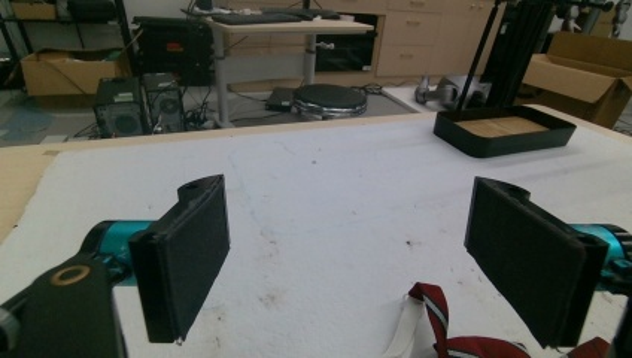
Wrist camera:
Can you tell if point x=321, y=57 is more than 1000mm away from the camera? Yes or no?
Answer:
yes
At what distance from the camera does the bow at x=433, y=303 appear in millimeters? Roughly is fine.
Answer:
roughly 190mm
Of point x=49, y=191 and point x=54, y=151, which is a longer way from the camera?
Answer:
point x=54, y=151
